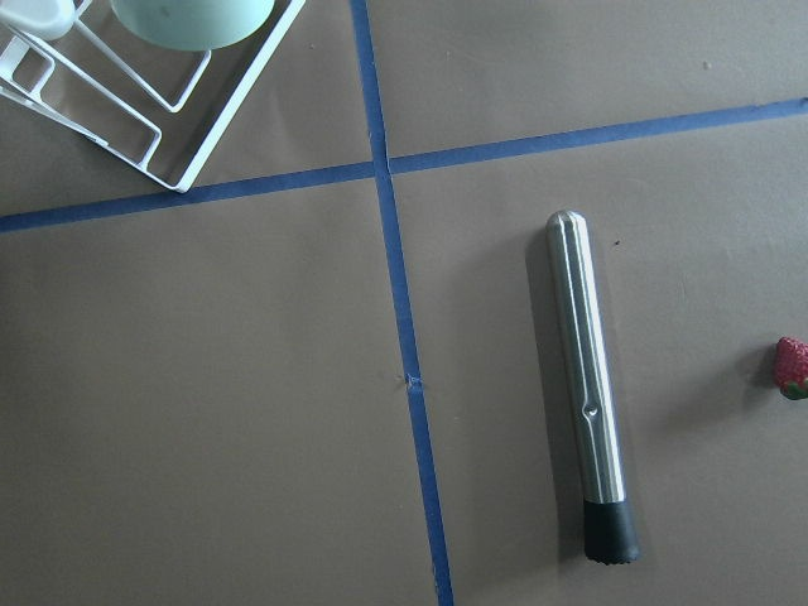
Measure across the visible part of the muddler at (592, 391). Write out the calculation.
True span ≈ 20.7 cm
Edges: (570, 211), (613, 563)
Span in pixels = √((613 - 570)² + (563 - 211)²) = 355 px
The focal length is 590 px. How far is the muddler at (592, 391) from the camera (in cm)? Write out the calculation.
Depth = focal length × true span / span in pixels = 590 × 20.7 / 355 = 34.4 cm
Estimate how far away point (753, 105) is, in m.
0.36
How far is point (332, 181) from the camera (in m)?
0.36
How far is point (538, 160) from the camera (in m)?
0.36
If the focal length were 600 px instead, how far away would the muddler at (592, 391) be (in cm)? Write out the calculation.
Depth = focal length × true span / span in pixels = 600 × 20.7 / 355 = 35.0 cm
